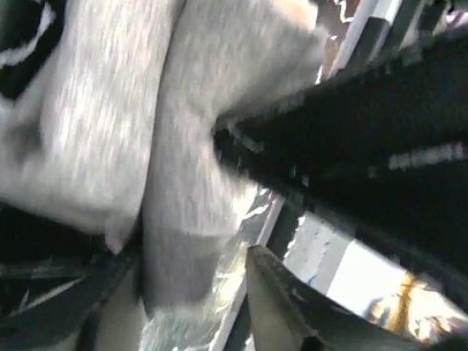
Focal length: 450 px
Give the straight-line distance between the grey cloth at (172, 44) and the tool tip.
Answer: Close to 68 mm.
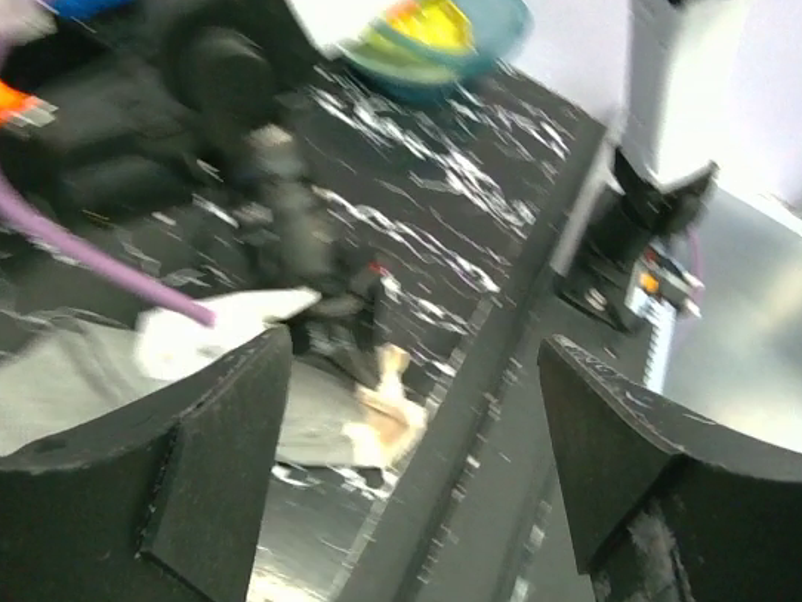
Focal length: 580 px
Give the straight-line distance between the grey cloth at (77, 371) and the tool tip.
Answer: Close to 307 mm.
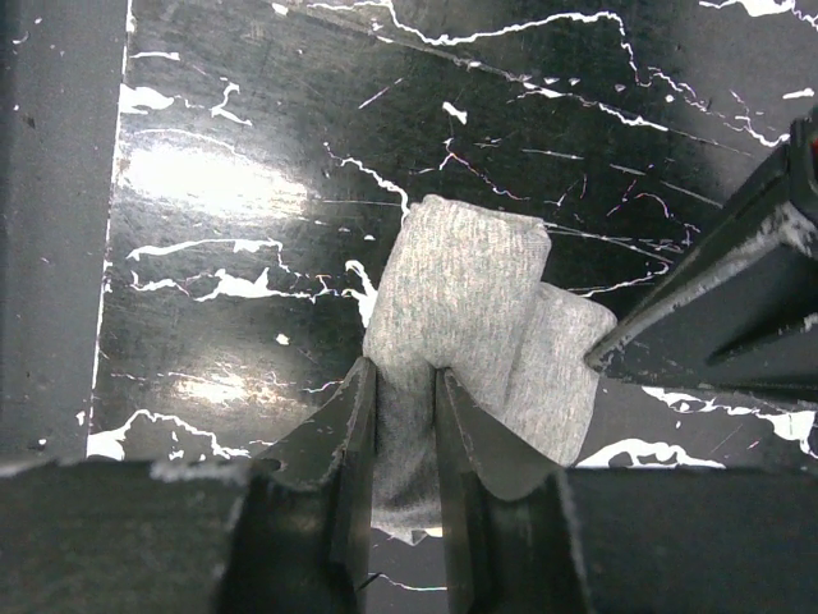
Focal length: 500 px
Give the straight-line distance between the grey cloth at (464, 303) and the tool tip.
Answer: Close to 30 mm.
